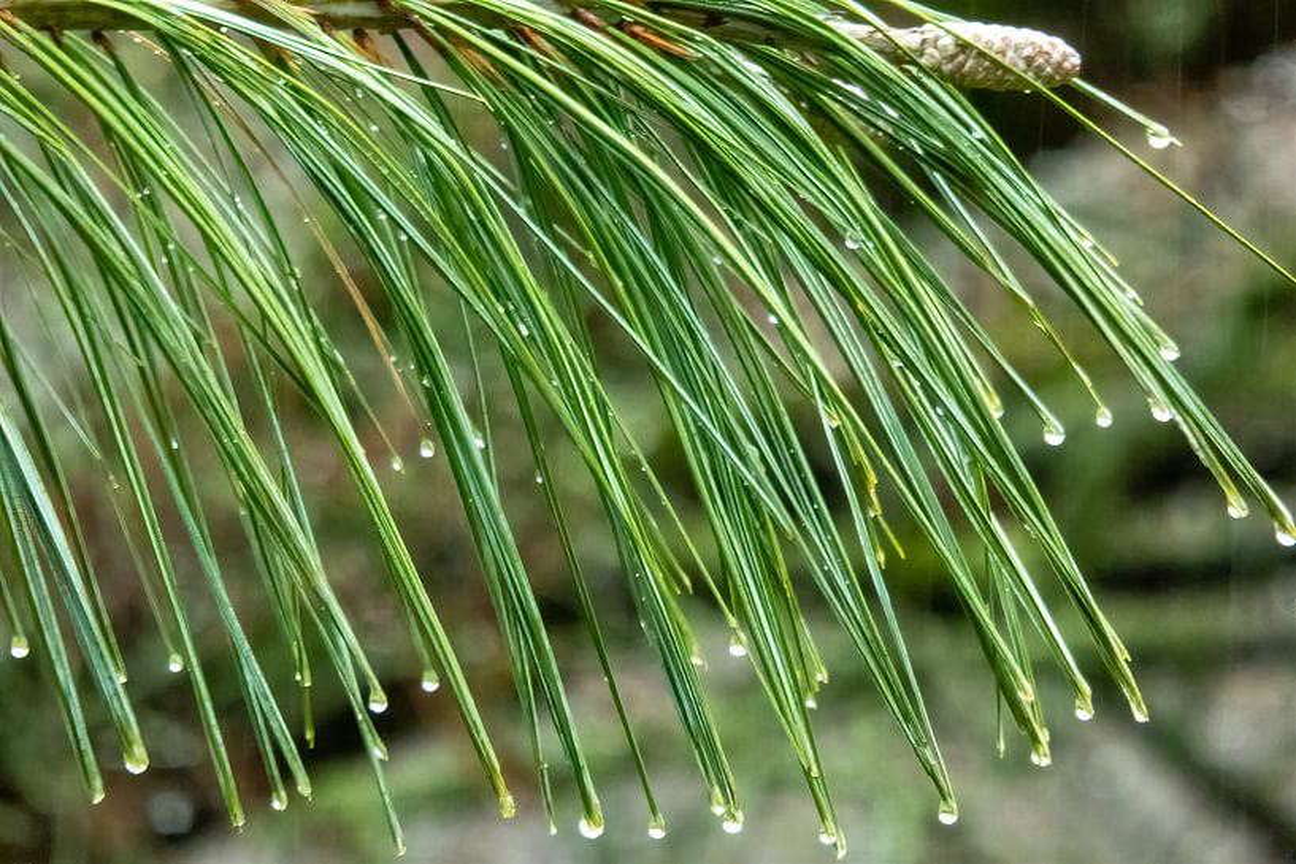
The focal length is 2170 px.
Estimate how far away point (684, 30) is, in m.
0.379
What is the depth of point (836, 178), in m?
0.374
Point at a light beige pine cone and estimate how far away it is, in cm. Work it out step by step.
Position in the image: (973, 62)
Edges: (839, 24), (1077, 65)
Span in the image = √((1077 - 839)² + (65 - 24)²) = 242 px
Real span ≈ 4.4 cm
Depth = focal length · real span / span in the image = 2170 · 4.4 / 242 = 39.5 cm
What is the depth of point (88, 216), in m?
0.349
